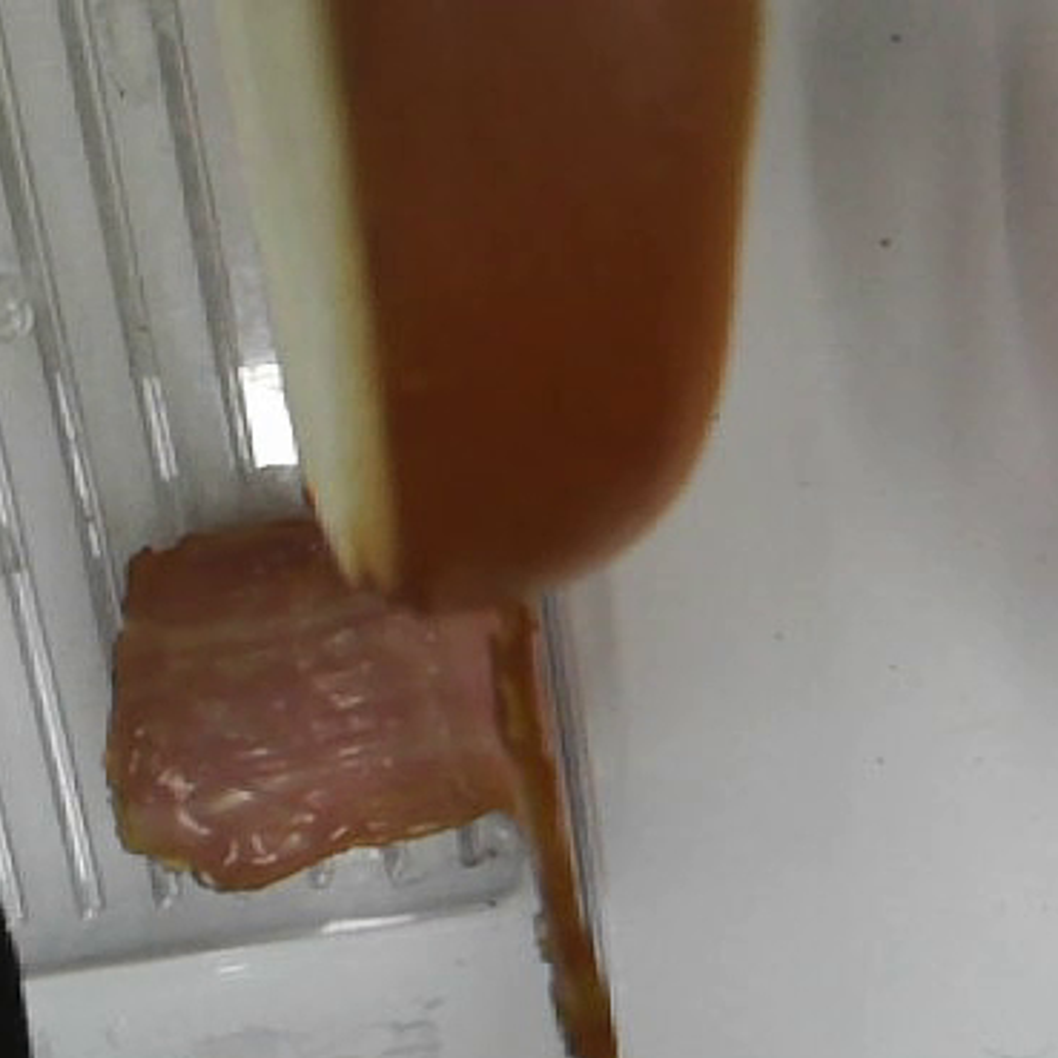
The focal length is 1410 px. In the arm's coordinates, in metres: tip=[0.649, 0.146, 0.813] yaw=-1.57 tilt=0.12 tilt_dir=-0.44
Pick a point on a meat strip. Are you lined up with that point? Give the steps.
Meat strip: pixel (311, 732)
Where the gripper would land: (528, 772)
Offset right in the image ≈ -0.027 m
Offset up in the image ≈ 0.001 m
Image right, in the arm's axes = (cos(yaw), sin(yaw)) = (cos(-1.57), sin(-1.57)) = (0.001, -1.000)
Image up, in the arm's axes = (-sin(yaw), cos(yaw)) = (1.000, 0.001)
Move = offset right · image right + offset up · image up = -0.027 · (0.001, -1.000) + 0.001 · (1.000, 0.001) = (0.001, 0.027) m
Goal = tip + move = (0.649, 0.146) + (0.001, 0.027) = (0.650, 0.173) m
Distance to move = √(0.001² + 0.027²) = 0.027 m
Lined up (within 0.02 m)? 0.027 ≥ 0.02, so no
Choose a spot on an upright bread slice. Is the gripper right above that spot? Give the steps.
Upright bread slice: pixel (511, 259)
Where the gripper would land: (528, 772)
Offset right in the image ≈ -0.006 m
Offset up in the image ≈ 0.060 m
Image right, in the arm's axes = (cos(yaw), sin(yaw)) = (cos(-1.57), sin(-1.57)) = (0.001, -1.000)
Image up, in the arm's axes = (-sin(yaw), cos(yaw)) = (1.000, 0.001)
Move = offset right · image right + offset up · image up = -0.006 · (0.001, -1.000) + 0.060 · (1.000, 0.001) = (0.060, 0.006) m
Goal = tip + move = (0.649, 0.146) + (0.060, 0.006) = (0.709, 0.152) m
Distance to move = √(0.060² + 0.006²) = 0.060 m
Lined up (within 0.02 m)? 0.060 ≥ 0.02, so no
